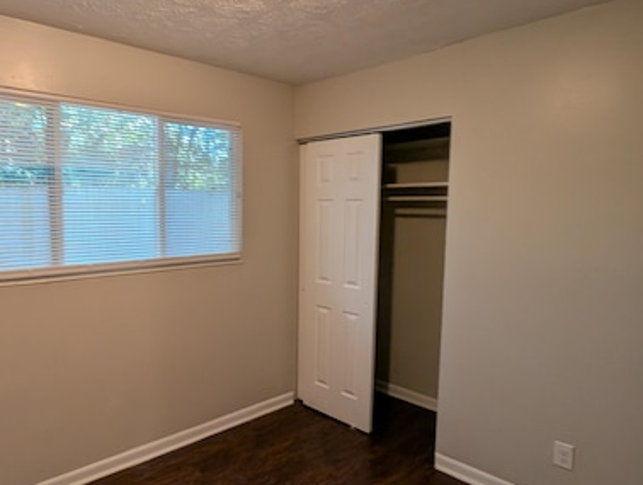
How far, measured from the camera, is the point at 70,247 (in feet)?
7.35

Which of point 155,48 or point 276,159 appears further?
point 276,159

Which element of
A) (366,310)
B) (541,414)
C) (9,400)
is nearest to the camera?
(9,400)

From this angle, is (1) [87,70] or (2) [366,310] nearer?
(1) [87,70]

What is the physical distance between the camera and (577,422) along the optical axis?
241 centimetres

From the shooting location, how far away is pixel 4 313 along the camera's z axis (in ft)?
6.56

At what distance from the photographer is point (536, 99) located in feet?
8.07

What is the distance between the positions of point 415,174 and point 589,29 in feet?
5.28

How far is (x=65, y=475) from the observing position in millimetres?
2262

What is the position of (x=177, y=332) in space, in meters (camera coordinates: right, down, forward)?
(-0.94, 0.58, 2.78)

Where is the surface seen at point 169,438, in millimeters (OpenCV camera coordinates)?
(-993, 1261, 2758)

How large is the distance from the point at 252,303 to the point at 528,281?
1739 mm

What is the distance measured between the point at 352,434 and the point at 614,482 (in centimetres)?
144

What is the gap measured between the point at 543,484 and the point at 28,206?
9.75 feet

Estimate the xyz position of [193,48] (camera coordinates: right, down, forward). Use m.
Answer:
(-0.76, -1.13, 2.56)

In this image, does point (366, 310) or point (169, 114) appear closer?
point (169, 114)

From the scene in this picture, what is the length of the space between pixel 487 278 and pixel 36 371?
2.46m

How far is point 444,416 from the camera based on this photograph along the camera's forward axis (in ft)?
9.27

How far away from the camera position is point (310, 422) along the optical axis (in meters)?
3.33

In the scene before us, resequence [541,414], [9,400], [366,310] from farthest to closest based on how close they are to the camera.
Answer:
1. [366,310]
2. [541,414]
3. [9,400]

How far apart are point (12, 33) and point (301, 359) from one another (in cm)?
287

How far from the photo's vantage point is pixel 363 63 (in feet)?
9.80

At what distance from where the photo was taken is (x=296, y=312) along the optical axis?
363cm
